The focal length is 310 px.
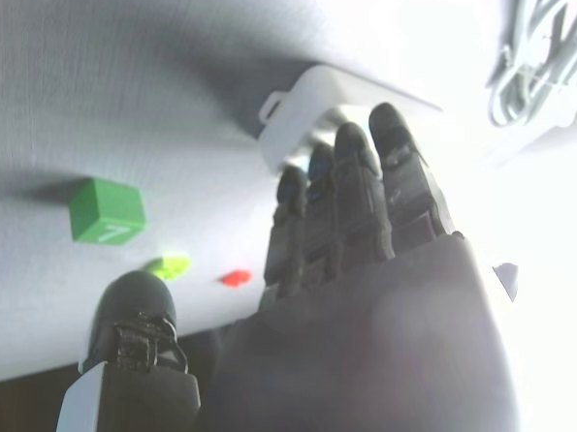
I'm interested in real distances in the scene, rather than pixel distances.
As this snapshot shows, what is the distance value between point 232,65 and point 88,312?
346 millimetres

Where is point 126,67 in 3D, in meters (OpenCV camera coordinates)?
(-0.068, -0.063, 0.137)

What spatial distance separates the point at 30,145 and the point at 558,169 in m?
0.570

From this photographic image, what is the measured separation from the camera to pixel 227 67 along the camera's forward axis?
0.506 ft

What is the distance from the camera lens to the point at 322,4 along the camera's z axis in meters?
0.143

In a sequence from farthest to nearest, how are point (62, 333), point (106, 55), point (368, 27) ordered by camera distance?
1. point (62, 333)
2. point (368, 27)
3. point (106, 55)

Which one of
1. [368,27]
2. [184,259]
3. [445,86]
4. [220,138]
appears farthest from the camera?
[184,259]

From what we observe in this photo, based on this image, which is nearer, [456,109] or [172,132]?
[172,132]

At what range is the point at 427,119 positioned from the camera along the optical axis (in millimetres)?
217

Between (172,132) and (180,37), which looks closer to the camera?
(180,37)

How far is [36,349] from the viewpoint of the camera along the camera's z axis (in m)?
0.420

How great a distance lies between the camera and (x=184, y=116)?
0.559 feet

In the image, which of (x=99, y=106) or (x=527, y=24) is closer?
(x=99, y=106)

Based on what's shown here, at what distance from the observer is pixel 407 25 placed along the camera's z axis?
0.555 feet

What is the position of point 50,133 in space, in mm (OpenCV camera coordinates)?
(-110, -39, 152)

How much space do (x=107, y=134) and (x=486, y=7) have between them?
21.8 centimetres

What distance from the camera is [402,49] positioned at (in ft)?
0.599

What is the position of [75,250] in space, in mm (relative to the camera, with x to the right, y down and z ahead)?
(-162, 26, 245)

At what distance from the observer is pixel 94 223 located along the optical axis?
0.175 metres

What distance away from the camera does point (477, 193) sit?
20.13 inches

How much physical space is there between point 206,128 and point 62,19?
78 millimetres

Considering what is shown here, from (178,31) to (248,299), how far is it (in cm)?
54.0

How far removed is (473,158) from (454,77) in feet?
0.621
